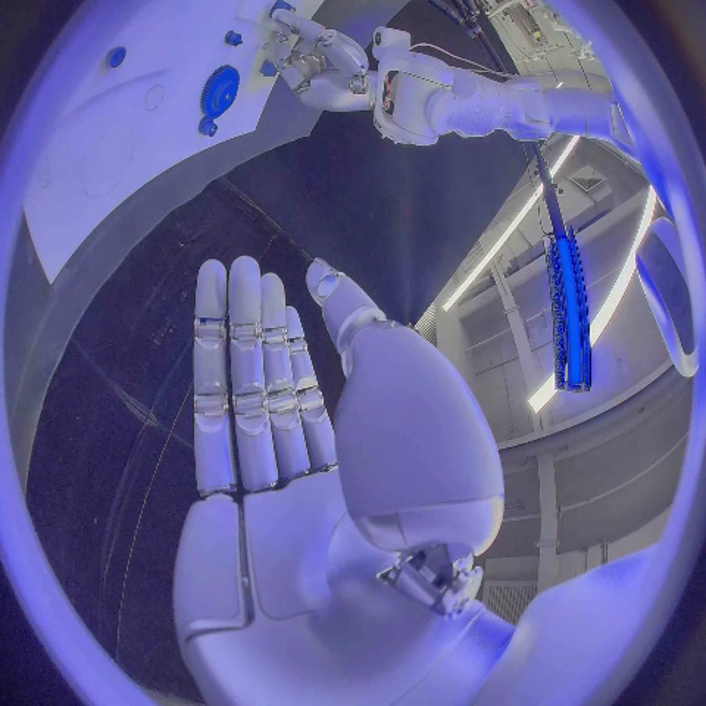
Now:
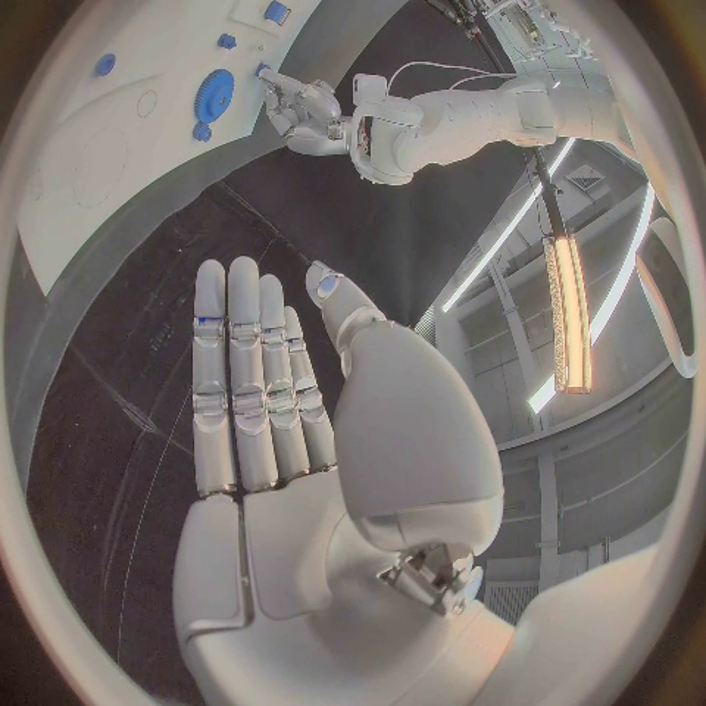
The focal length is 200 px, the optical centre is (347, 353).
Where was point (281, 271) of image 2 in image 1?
[283, 269]
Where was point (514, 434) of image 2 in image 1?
[513, 434]
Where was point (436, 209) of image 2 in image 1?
[437, 208]
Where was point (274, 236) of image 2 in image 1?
[276, 233]
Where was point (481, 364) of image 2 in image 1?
[481, 363]
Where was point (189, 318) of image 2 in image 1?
[190, 313]
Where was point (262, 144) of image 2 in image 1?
[266, 141]
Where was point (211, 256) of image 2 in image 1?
[212, 254]
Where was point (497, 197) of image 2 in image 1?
[498, 197]
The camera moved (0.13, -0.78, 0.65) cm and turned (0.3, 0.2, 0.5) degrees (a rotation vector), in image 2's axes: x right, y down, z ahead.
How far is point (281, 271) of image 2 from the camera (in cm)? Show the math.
Match in image 1: (283, 269)
Lens distortion: too large to triangulate
Depth ≈ 88.3 cm
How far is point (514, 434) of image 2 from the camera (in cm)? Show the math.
Match in image 1: (513, 434)
Lens distortion: too large to triangulate
Depth ≈ 171.4 cm
